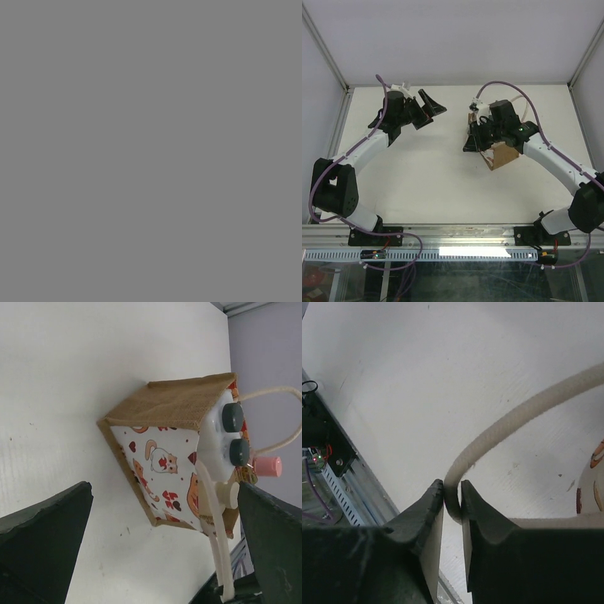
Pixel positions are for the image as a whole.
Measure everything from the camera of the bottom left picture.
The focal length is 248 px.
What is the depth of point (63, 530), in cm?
10.9
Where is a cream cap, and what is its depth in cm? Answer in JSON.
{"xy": [228, 494], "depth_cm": 34.6}
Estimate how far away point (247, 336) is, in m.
0.749
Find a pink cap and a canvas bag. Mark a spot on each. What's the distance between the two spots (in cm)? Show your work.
Pink cap: at (268, 467), depth: about 36.0 cm
Canvas bag: at (168, 409), depth: about 31.0 cm
Gap across the image: about 16.5 cm
Depth gap = 36.0 - 31.0 = 5.0 cm
Distance = sqrt(gap across the image^2 + depth gap^2) = sqrt(16.5^2 + 5.0^2) = 17.2 cm
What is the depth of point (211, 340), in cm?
64.1
